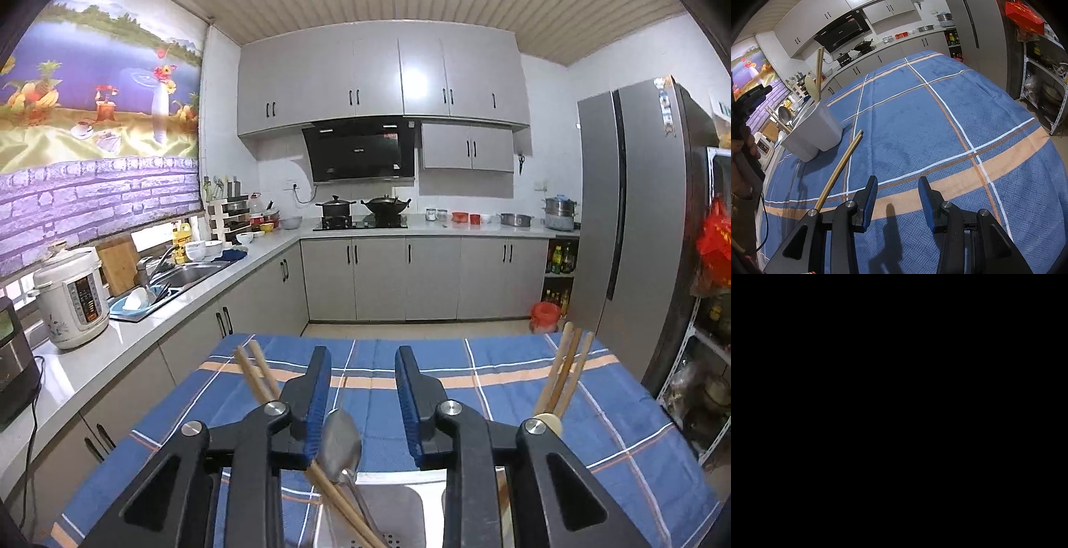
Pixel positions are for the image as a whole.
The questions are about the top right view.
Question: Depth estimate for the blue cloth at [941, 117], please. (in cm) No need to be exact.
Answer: The z-distance from the camera to the blue cloth at [941, 117] is 19 cm.

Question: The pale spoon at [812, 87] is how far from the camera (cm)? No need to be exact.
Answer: The camera is separated from the pale spoon at [812, 87] by 20 cm.

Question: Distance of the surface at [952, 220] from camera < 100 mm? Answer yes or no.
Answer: yes

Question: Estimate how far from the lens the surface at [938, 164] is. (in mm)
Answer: The surface at [938, 164] sits 151 mm from the camera.

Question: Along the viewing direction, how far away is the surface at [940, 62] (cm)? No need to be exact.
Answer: The distance between the lens and the surface at [940, 62] is 33 cm.

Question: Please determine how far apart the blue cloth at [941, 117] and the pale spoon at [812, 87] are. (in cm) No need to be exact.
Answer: The blue cloth at [941, 117] and the pale spoon at [812, 87] sit about 26 cm from each other.

